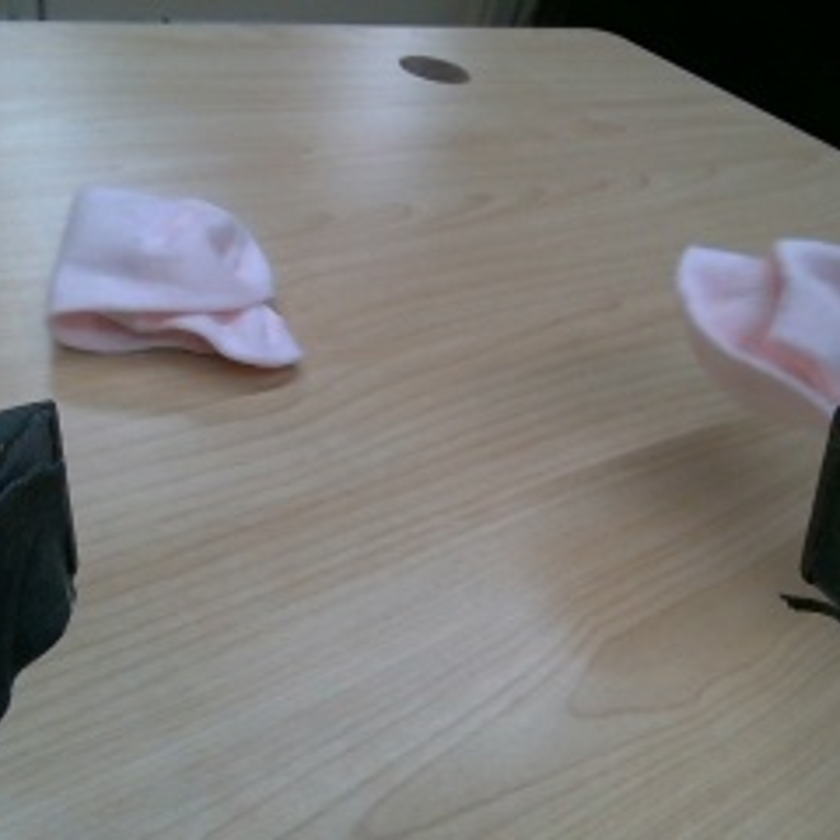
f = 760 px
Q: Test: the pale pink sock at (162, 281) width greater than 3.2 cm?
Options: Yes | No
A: Yes
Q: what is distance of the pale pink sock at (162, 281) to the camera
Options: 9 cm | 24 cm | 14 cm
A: 24 cm
